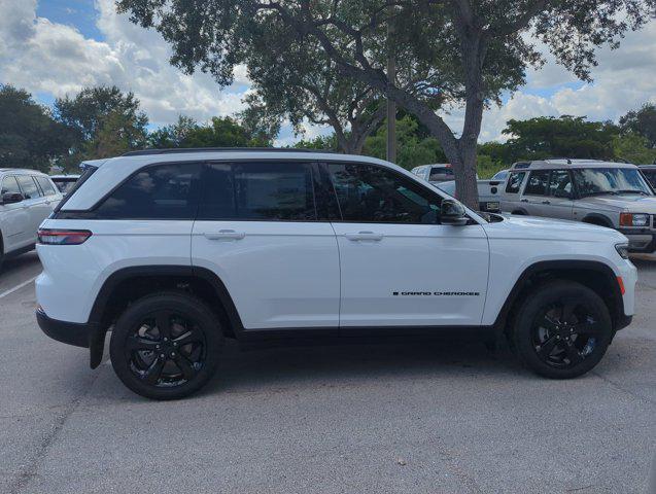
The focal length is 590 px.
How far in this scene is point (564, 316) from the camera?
4.78 m

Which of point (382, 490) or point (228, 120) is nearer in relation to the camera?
point (382, 490)

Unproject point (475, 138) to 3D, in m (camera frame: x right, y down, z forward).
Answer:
(3.09, -2.28, 12.38)

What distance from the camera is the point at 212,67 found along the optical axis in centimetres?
1475

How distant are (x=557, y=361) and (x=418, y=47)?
37.9 feet

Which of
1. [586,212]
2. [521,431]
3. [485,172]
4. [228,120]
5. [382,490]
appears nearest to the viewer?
[382,490]

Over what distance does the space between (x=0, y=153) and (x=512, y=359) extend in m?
55.3

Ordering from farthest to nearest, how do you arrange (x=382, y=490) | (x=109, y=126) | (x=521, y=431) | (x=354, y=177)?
1. (x=109, y=126)
2. (x=354, y=177)
3. (x=521, y=431)
4. (x=382, y=490)

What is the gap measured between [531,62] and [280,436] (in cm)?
1400

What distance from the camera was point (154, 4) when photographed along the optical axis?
13484 mm

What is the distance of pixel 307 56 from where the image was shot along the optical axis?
56.2 ft

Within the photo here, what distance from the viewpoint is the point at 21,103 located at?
55.0 meters

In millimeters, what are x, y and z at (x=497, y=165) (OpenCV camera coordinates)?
(13731, -6616, 47656)

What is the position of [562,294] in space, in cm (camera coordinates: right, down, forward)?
(188, 38, 473)

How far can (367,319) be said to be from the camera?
4582mm

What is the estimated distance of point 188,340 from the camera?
4.41 m

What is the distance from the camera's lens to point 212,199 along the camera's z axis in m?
4.52

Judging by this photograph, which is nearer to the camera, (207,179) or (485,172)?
(207,179)

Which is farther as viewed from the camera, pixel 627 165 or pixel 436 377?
pixel 627 165

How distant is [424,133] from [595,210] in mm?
42447

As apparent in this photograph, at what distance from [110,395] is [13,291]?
5.34m

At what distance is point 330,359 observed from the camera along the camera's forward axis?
17.9 feet

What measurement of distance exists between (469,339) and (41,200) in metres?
9.43
